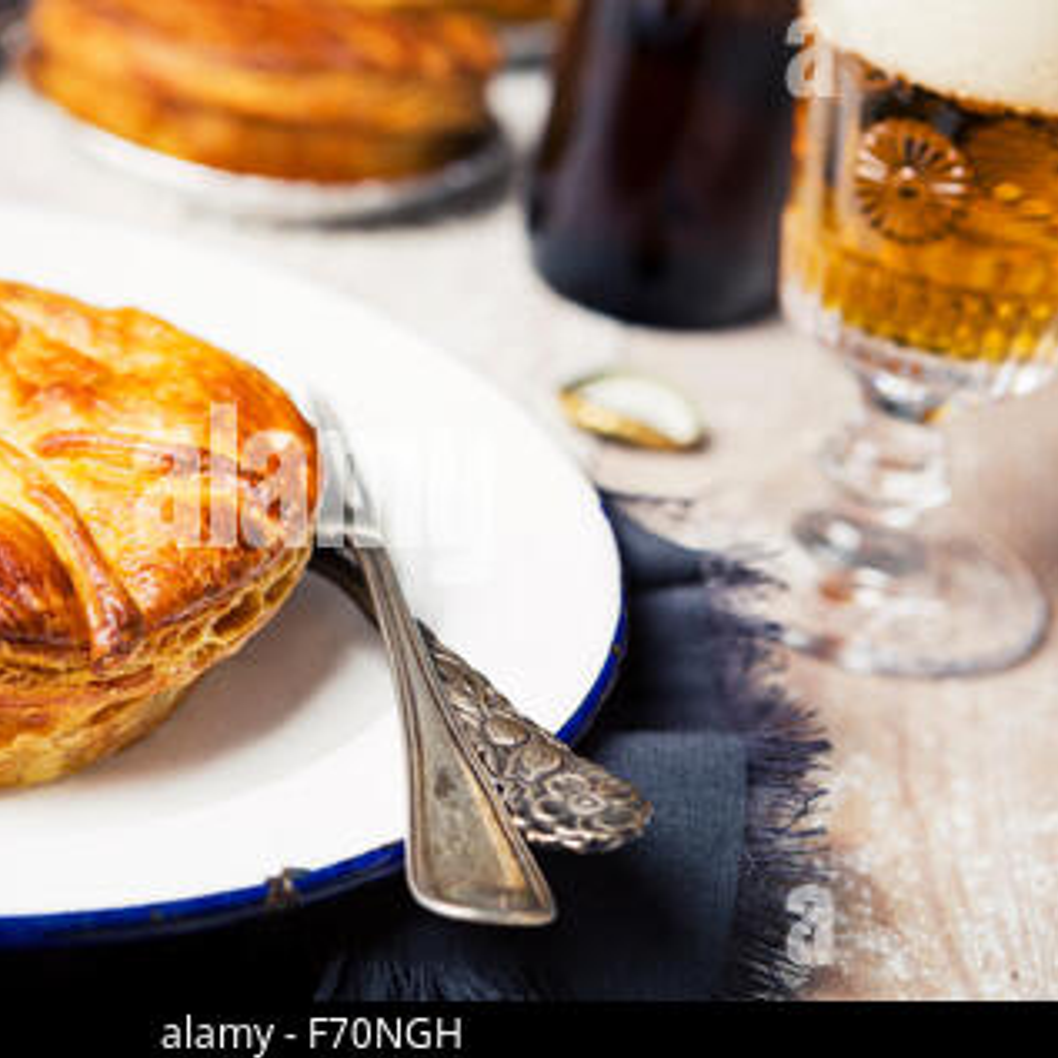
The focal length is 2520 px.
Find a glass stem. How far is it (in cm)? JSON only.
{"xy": [879, 488], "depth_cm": 56.5}
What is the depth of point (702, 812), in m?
0.44
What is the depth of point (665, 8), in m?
0.60
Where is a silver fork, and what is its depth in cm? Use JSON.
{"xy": [438, 759], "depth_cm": 41.5}
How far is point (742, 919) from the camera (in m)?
0.43
